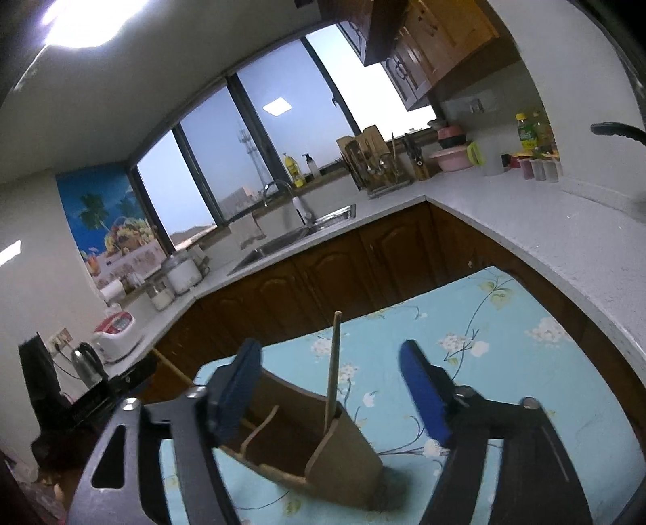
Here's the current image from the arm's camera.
Operator: Is pixel (178, 239) less than 0.8 m out from the lens? Format: JSON
Robot: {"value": false}
Operator: What's the front-to-back distance from pixel (487, 232) to pixel (459, 178), relative to the camera? [m] Format: JSON
Robot: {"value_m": 0.523}
Operator: Which one is more distant from the lens: pixel (346, 400) or pixel (402, 116)? Format: JSON
Robot: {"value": "pixel (402, 116)"}
Operator: How far is pixel (459, 178) to pixel (487, 232)? [m] Format: JSON
Robot: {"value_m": 0.691}
Operator: Please estimate how far pixel (178, 239) lies from pixel (346, 400). [m] Format: JSON
Robot: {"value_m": 2.310}
Operator: What's the camera depth reading for pixel (273, 93)? [m] Format: JSON
Robot: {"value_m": 1.498}
Operator: Looking at this photo, what's the depth of pixel (259, 387)? [m] Format: JSON
Robot: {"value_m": 0.209}
